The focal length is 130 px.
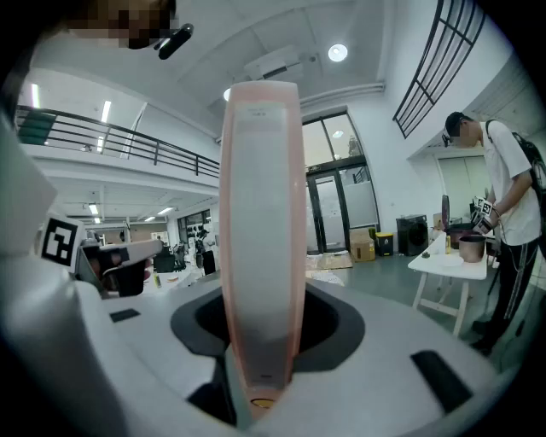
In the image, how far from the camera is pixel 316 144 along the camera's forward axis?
3.56 m

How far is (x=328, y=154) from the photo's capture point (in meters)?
3.43

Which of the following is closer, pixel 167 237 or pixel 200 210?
pixel 200 210

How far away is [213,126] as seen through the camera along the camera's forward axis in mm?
3953

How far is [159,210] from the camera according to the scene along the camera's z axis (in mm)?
3931

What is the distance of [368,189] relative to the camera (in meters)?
3.01

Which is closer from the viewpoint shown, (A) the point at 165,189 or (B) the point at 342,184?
(A) the point at 165,189

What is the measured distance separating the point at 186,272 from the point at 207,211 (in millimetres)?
4262

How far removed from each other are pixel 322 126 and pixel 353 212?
2793mm

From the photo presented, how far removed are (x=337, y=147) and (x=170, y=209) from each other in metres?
5.78

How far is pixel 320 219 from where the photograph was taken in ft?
11.60

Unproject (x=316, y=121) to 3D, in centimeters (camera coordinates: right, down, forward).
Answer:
(143.6, -304.6, 352.6)

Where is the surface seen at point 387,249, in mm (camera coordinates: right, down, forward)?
(2570, 770, 2262)

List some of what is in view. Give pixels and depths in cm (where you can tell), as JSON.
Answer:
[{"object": "person", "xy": [499, 184]}, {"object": "long pale label panel", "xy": [261, 197], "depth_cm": 7.6}]

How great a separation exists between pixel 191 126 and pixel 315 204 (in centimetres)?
465.0

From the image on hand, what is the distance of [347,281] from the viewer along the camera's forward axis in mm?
1843

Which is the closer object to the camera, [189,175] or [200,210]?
[189,175]

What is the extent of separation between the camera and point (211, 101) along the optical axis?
3.28 metres
